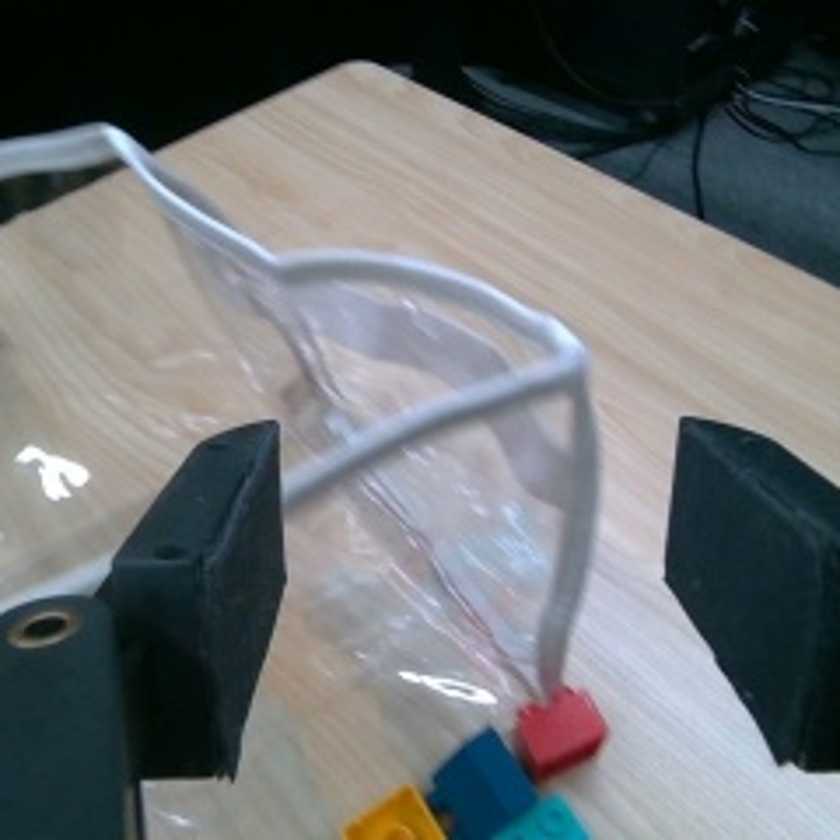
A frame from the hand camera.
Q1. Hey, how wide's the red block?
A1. About 34 millimeters

